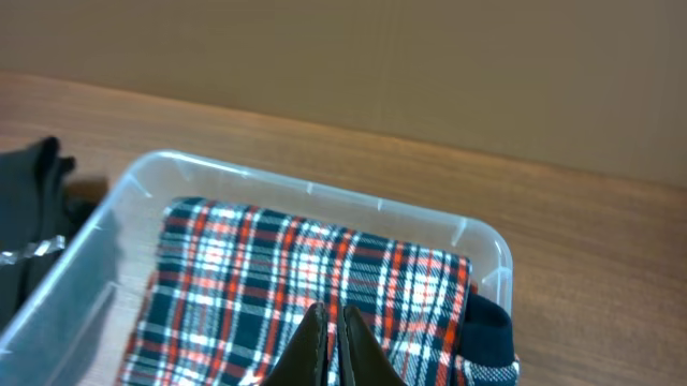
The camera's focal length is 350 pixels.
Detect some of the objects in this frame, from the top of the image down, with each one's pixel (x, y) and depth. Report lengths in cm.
- black fabric bag: [34, 207], 32.8 cm
- plaid cloth: [232, 284], 24.4 cm
- clear plastic bin: [75, 328], 24.3 cm

